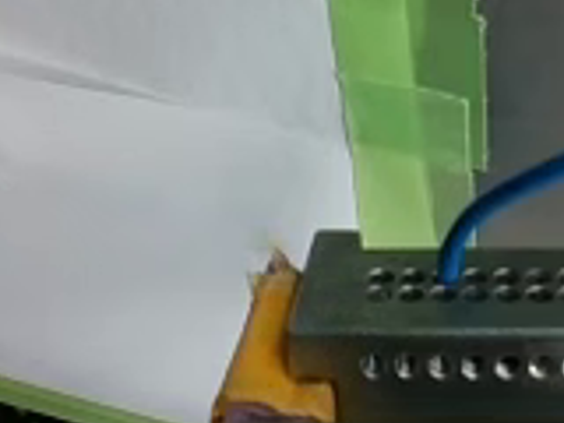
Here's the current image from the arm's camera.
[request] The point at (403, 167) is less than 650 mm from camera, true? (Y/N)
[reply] Y
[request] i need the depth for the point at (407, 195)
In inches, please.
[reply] 12.5 in
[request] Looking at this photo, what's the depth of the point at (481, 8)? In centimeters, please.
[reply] 25.8 cm
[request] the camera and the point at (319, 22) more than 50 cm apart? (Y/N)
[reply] N
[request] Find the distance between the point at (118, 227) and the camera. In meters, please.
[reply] 0.418 m
